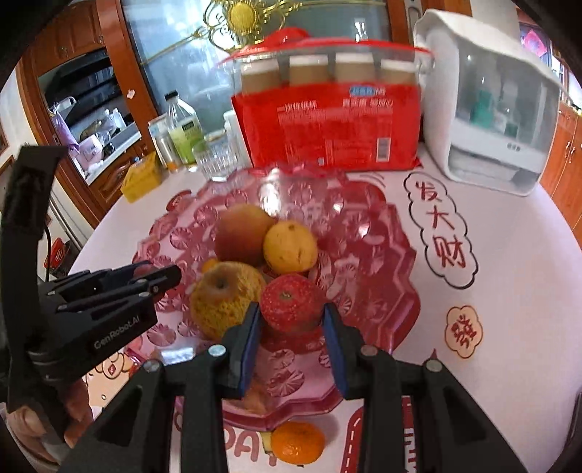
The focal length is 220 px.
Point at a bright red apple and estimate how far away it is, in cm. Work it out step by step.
Position in the image: (291, 302)
Opposite edges: (261, 297), (322, 311)
Size in pixels = sqrt((322 - 261)^2 + (311 - 297)^2) = 63 px
Actual size: about 3.2 cm
Distance from the camera = focal length * actual size / size in pixels = 220 * 3.2 / 63 = 11.2 cm
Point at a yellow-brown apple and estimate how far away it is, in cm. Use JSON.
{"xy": [225, 294], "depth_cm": 16.1}
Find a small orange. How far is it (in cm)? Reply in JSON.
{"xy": [298, 442], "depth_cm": 11.0}
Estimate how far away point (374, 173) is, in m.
0.34
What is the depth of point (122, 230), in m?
0.38
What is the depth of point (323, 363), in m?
0.14
